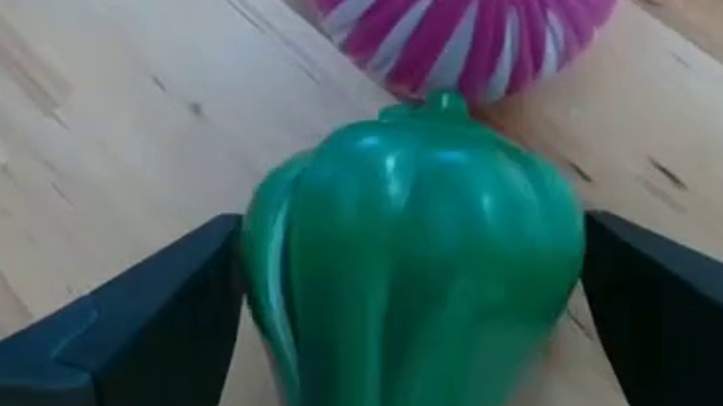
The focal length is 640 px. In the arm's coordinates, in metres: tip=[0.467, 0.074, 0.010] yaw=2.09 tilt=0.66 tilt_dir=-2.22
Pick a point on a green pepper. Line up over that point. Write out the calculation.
Green pepper: pixel (410, 290)
Spot straight below the gripper: (424, 243)
Error right in the picture ≈ 0.004 m
Error up in the picture ≈ -0.008 m
Picture right, in the arm's axes = (cos(yaw), sin(yaw)) = (cos(2.09), sin(2.09)) = (-0.496, 0.868)
Picture up, in the arm's axes = (-sin(yaw), cos(yaw)) = (-0.868, -0.496)
Move = error right × picture right + error up × picture up = 0.004 × (-0.496, 0.868) + (-0.008) × (-0.868, -0.496) = (0.005, 0.007) m
Goal = tip + move = (0.467, 0.074) + (0.005, 0.007) = (0.472, 0.081) m
Length of the move = √(0.005² + 0.007²) = 0.009 m
Lined up to begin with (within 0.02 m)? 0.009 < 0.02, so yes
